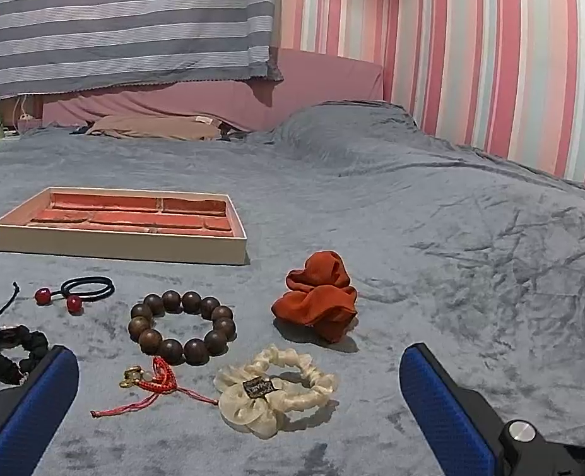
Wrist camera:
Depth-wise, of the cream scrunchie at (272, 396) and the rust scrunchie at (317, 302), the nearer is the cream scrunchie.
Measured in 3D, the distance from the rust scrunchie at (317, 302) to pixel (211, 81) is 194.4 centimetres.
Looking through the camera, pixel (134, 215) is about 60.3 centimetres away.
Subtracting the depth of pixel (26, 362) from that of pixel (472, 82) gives 123.9 centimetres.
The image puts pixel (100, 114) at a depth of 189.1 centimetres.
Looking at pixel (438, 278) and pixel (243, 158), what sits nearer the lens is pixel (438, 278).
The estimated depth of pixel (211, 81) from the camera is 199.1 centimetres.
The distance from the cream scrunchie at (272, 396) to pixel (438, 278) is 31.1 centimetres.
